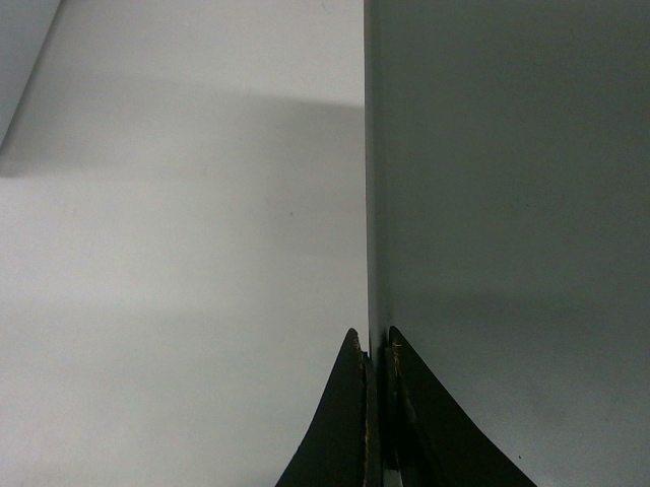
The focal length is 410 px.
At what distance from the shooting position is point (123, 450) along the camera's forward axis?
0.666ft

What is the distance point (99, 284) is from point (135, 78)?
162 mm

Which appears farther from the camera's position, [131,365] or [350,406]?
[131,365]

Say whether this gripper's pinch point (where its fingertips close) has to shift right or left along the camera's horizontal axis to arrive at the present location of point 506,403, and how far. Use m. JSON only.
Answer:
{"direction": "right", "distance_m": 0.034}

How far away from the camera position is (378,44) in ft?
0.443

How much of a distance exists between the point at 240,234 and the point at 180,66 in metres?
0.152

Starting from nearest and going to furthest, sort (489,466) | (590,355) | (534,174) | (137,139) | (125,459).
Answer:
(489,466)
(590,355)
(534,174)
(125,459)
(137,139)

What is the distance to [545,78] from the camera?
0.470 feet

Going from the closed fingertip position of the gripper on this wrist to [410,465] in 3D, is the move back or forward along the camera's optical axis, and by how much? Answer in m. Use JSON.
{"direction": "back", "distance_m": 0.022}

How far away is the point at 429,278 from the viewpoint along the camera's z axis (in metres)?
0.115

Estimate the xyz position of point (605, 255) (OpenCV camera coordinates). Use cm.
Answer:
(8.0, 0.1, 12.0)

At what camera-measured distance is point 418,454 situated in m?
0.072

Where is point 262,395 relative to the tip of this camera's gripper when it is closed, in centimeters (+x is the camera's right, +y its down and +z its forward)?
(-4.8, 5.6, 12.0)

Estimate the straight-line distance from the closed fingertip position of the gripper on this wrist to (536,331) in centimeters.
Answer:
4.7

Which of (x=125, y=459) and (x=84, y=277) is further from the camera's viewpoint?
(x=84, y=277)

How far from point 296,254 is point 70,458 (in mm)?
157

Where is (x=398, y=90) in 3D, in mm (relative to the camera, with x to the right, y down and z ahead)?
(21, -52, 134)

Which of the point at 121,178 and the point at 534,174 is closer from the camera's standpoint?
the point at 534,174

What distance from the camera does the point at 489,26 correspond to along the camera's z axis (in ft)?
0.485

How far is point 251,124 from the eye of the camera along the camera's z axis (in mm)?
295

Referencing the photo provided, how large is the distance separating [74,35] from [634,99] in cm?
36.3

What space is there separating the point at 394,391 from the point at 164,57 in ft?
1.059

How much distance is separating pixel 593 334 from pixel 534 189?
4.6 cm

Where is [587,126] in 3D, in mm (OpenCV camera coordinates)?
(85, -42, 138)

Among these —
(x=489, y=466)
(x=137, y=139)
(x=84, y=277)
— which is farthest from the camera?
(x=137, y=139)

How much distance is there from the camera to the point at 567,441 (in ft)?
0.330

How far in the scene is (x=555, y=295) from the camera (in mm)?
115
